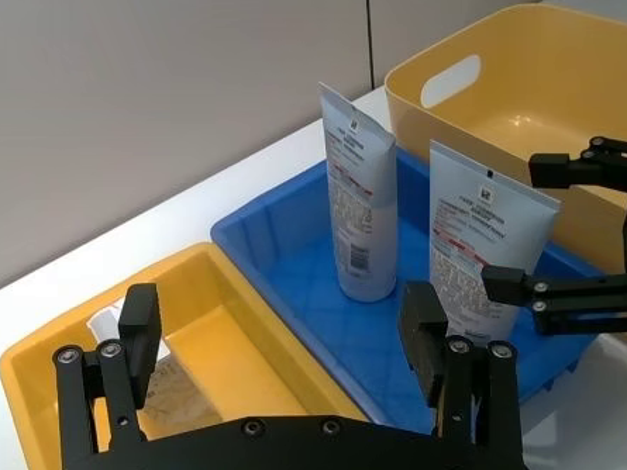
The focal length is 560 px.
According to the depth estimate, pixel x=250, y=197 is 58.5 centimetres from the camera.
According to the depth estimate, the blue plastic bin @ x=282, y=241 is 49.0 centimetres from the camera.
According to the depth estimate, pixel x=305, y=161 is 63.6 centimetres from the camera.
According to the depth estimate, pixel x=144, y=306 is 16.3 centimetres from the camera.
